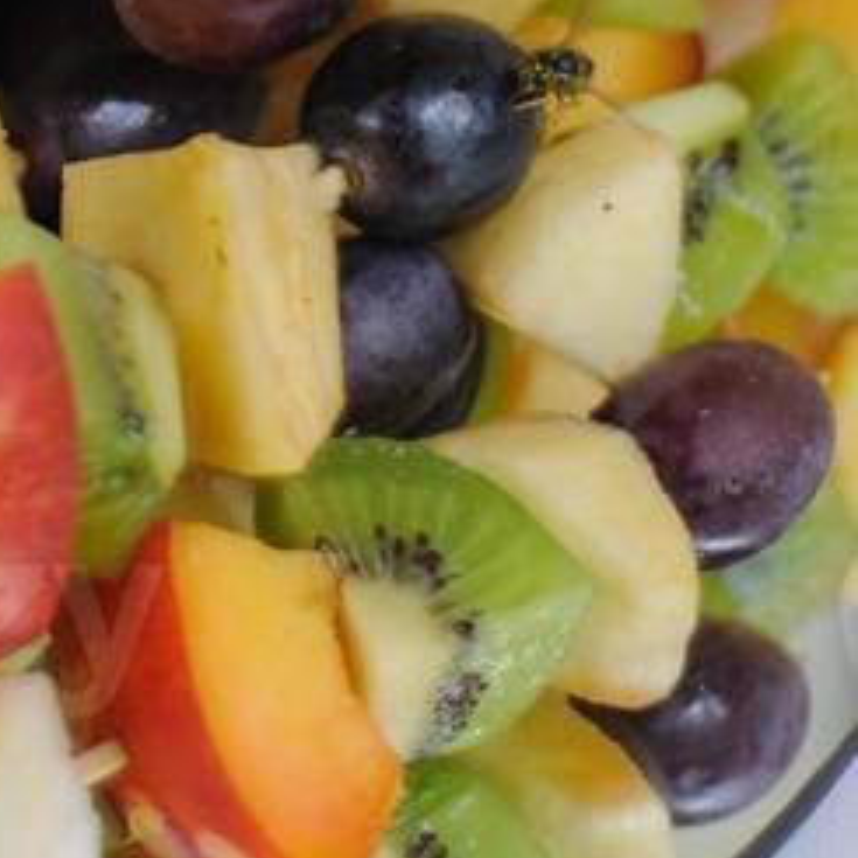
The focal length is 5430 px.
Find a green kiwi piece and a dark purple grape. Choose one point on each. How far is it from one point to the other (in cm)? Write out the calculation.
Green kiwi piece: pixel (99, 376), depth ≈ 43.9 cm
Dark purple grape: pixel (429, 120), depth ≈ 45.3 cm
Gap in the image plane ≈ 3.5 cm
Depth gap = 45.3 - 43.9 = 1.4 cm
Total distance = sqrt(gap in the image plane^2 + depth gap^2) = sqrt(3.5^2 + 1.4^2) = 3.8 cm
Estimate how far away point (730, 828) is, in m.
0.453
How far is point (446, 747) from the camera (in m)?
0.445
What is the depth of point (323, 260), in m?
0.449
